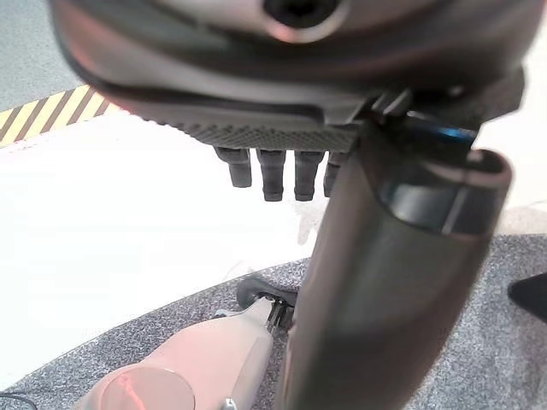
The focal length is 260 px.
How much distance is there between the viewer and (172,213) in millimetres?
521

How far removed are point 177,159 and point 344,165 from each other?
531 mm

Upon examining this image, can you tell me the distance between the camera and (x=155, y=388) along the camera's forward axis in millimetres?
189

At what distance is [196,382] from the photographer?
20.9 centimetres

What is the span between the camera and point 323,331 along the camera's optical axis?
0.069 m

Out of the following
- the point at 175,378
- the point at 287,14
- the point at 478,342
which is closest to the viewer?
the point at 287,14

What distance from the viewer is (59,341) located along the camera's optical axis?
1.633 ft

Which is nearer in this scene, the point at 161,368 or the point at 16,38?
the point at 161,368

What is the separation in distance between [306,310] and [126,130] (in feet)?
1.998

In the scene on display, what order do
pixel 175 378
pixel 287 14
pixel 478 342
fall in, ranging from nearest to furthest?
pixel 287 14, pixel 175 378, pixel 478 342

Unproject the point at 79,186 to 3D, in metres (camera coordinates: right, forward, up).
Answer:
(-0.419, 0.533, 0.059)

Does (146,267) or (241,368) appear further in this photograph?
(146,267)

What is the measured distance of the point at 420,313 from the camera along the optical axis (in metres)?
0.058

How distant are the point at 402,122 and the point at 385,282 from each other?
3.6 cm

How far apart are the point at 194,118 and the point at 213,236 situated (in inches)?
18.41

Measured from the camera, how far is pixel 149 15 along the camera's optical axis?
0.152 ft

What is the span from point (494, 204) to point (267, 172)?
5.84 inches

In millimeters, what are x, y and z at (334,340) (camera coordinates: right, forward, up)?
(13, 67, -32)

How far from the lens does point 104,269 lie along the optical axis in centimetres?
51.2

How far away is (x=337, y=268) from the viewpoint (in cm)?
6.2

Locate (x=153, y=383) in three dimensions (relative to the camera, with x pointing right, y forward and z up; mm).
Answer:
(-97, 192, -124)

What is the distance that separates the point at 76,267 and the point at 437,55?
0.653 meters

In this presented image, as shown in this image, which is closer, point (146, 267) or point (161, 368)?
point (161, 368)
